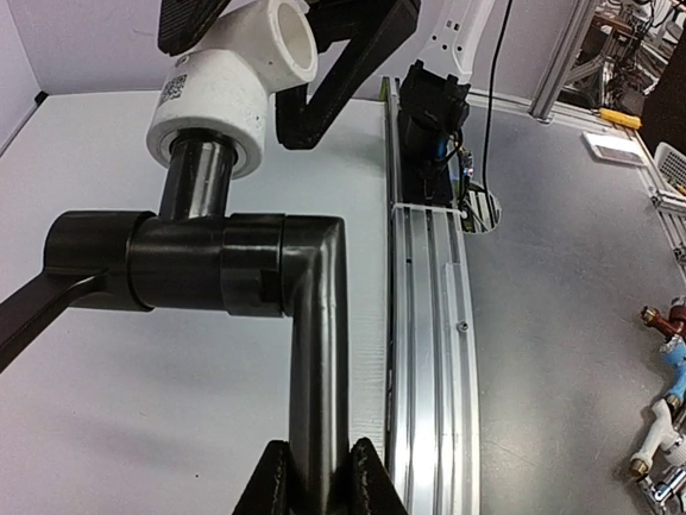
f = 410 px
1. Work out how much farther point [90, 413] lies from the camera than the flat black lever handle at [13, 340] does. (in mm)
287
2. Determine whether point [115, 393] is located at a distance greater than 200mm from the camera. Yes or no?
yes
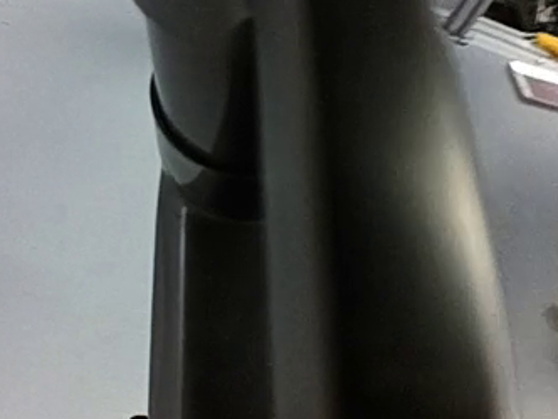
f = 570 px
3. Work out how much farther point [531, 231] lies from the camera than point [111, 404] does. (in mm)
232
4. Determine whether point [215, 145] is located at a distance greater than 30mm from the camera. Yes or no?
yes
